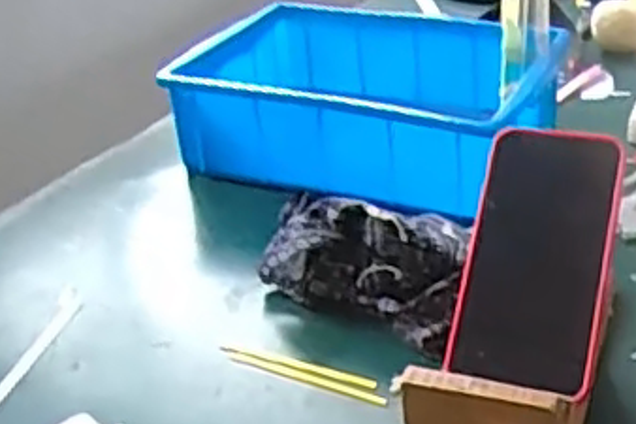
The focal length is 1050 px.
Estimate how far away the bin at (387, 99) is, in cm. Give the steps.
Edge pixels: (156, 78), (555, 120)
True size parallel to the image plane ≈ 33.6 cm
Size in pixels = √((555 − 156)² + (120 − 78)²) = 401 px
Depth = focal length × true size / size in pixels = 1050 × 33.6 / 401 = 88.0 cm
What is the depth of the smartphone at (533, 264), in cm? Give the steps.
Edge pixels: (566, 131), (514, 385)
True size parallel to the image plane ≈ 14.9 cm
Size in pixels = √((566 − 514)² + (385 − 131)²) = 259 px
Depth = focal length × true size / size in pixels = 1050 × 14.9 / 259 = 60.4 cm
